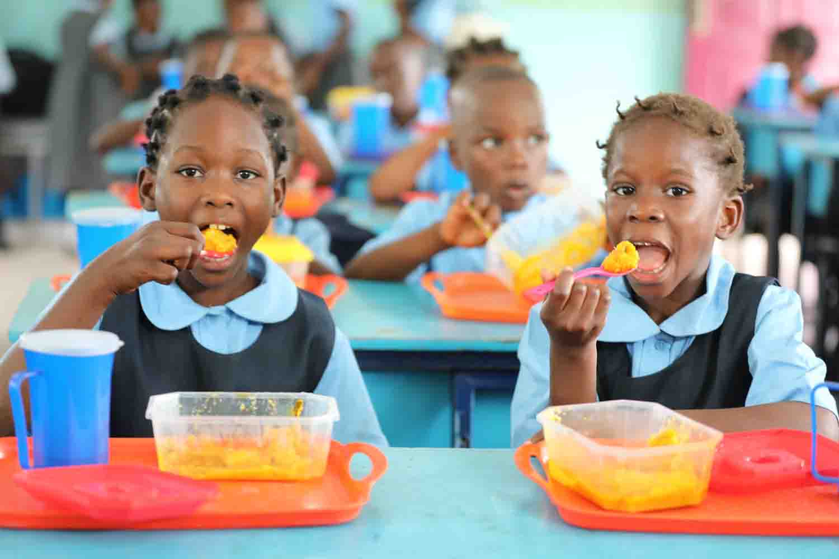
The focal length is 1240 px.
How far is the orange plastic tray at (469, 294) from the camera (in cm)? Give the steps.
Endpoints: (431, 295), (530, 302)
Physical size ≈ 18.0 cm
Size in the image = √((530 − 431)² + (302 − 295)²) = 99 px
Distance from the camera = focal length × physical size / size in the image = 1240 × 18.0 / 99 = 225.5 cm
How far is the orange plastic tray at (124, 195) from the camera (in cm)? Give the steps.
Endpoints: (109, 189), (138, 189)
Physical size ≈ 8.2 cm
Size in the image = 138 − 109 = 29 px
Distance from the camera = focal length × physical size / size in the image = 1240 × 8.2 / 29 = 350.6 cm
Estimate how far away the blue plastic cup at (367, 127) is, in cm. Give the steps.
Endpoints: (375, 94), (373, 159)
Physical size ≈ 24.7 cm
Size in the image = √((375 − 373)² + (159 − 94)²) = 65 px
Distance from the camera = focal length × physical size / size in the image = 1240 × 24.7 / 65 = 471.2 cm
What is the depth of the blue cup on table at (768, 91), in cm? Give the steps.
Endpoints: (769, 62), (769, 113)
Physical size ≈ 26.8 cm
Size in the image = 113 − 62 = 51 px
Distance from the camera = focal length × physical size / size in the image = 1240 × 26.8 / 51 = 651.6 cm
